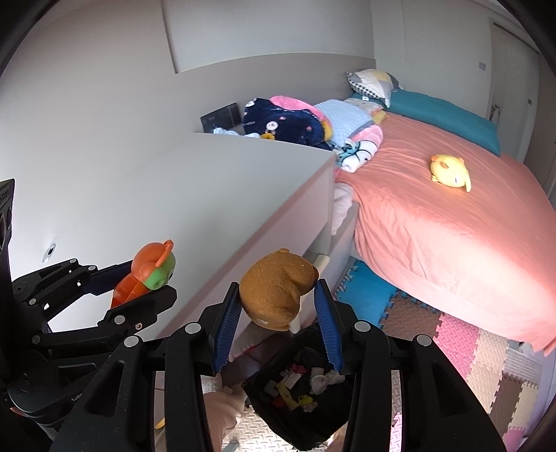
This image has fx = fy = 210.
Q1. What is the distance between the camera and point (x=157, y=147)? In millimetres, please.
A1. Approximately 538 millimetres.

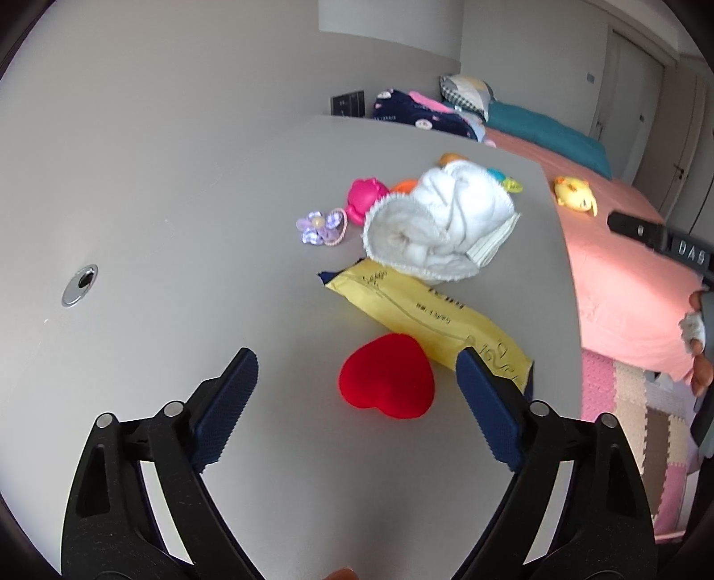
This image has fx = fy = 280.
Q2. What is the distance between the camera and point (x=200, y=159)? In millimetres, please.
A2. Approximately 333 millimetres.

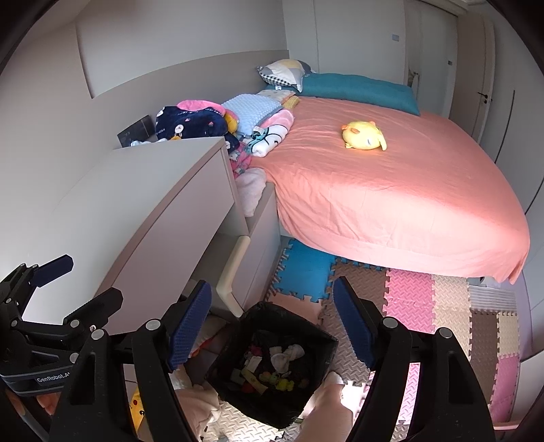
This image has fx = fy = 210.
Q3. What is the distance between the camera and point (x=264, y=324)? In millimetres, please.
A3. Approximately 762 millimetres.

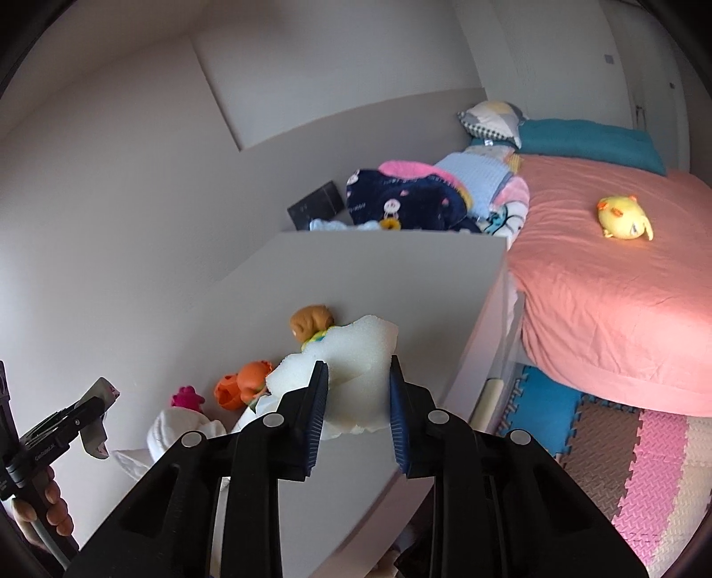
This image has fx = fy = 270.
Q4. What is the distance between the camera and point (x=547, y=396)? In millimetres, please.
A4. Approximately 758 millimetres.

